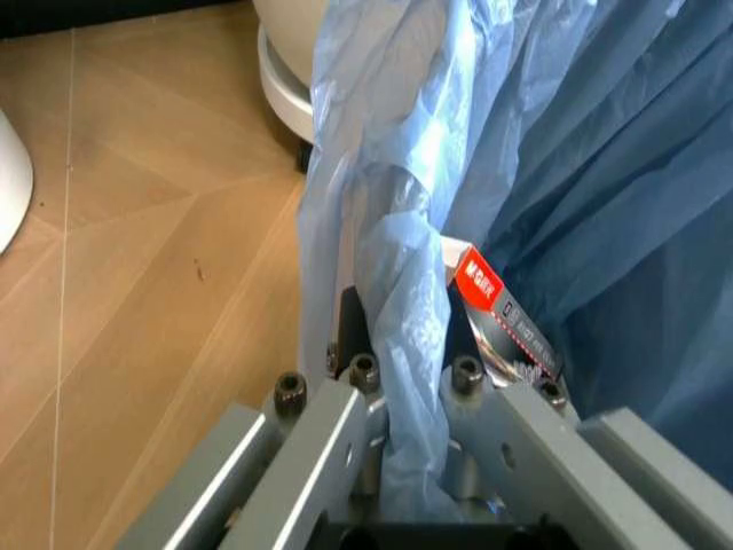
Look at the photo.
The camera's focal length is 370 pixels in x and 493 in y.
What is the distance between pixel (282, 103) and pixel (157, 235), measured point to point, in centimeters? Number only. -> 25.8
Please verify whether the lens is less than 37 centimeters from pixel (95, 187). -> no
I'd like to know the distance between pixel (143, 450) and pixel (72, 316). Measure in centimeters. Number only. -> 19.7
